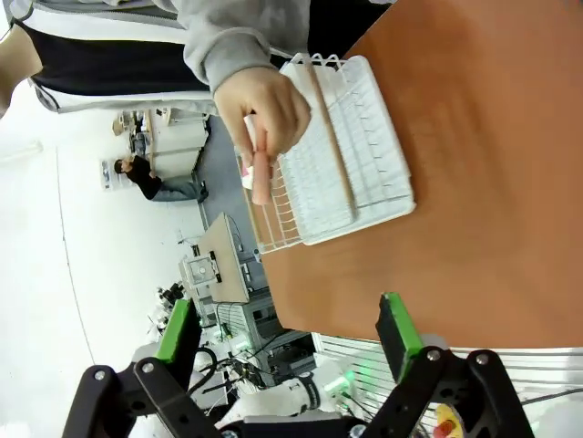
- what is distance of the spot at <10, 262> to the camera
(Unit: cm)
= 386.3
- what is distance of the table at <483, 182> to the camera
(Unit: cm)
= 41.9
- what is distance of the rack at <342, 174> to the camera
(Unit: cm)
= 48.3
- what is distance of the spot at <87, 194> to the camera
(Unit: cm)
= 464.9
- what is distance of the spot at <485, 167> to the camera
(Unit: cm)
= 40.9
- what is distance of the spot at <498, 393> to the camera
(Unit: cm)
= 7.6
